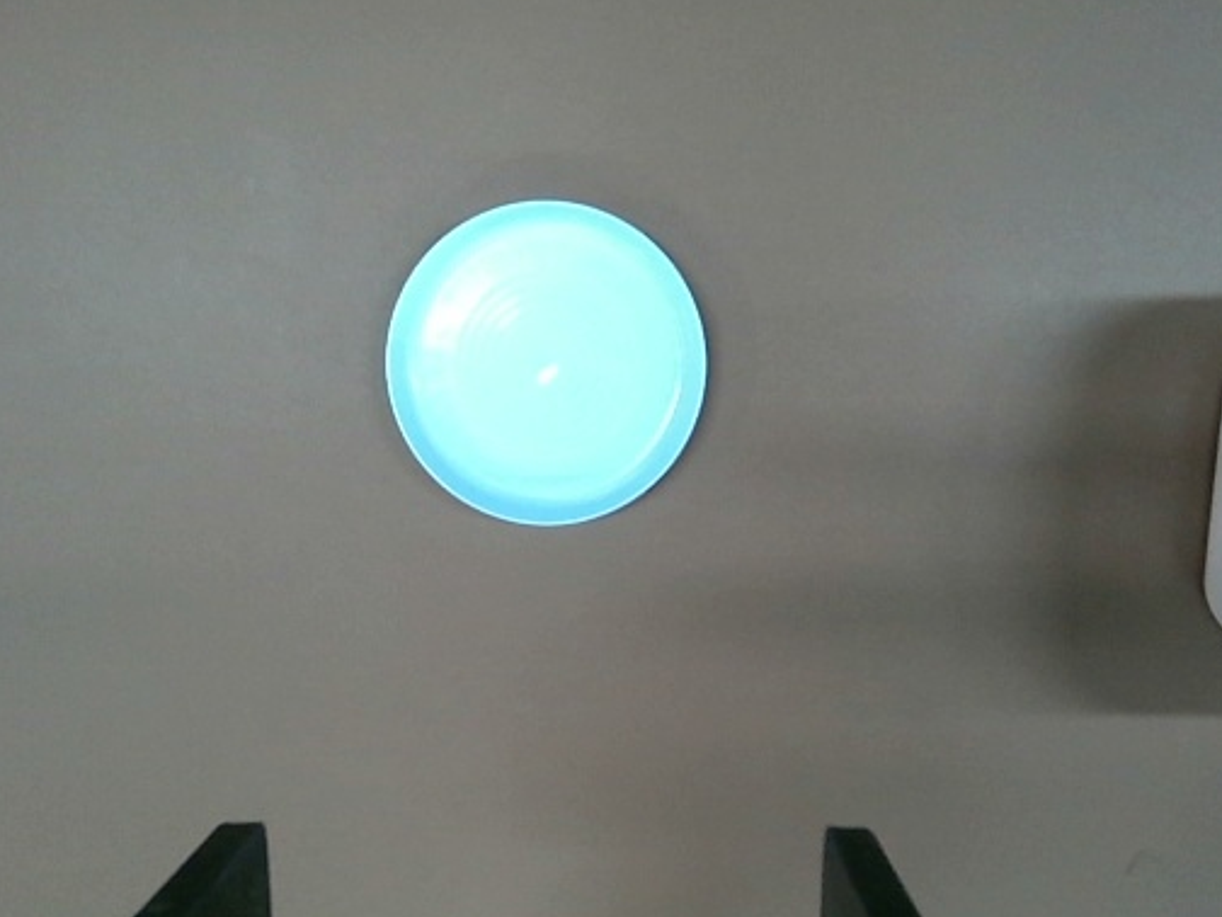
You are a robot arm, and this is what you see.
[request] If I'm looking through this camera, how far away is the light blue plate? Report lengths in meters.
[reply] 0.551m
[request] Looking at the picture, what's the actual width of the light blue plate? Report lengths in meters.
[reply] 0.184m
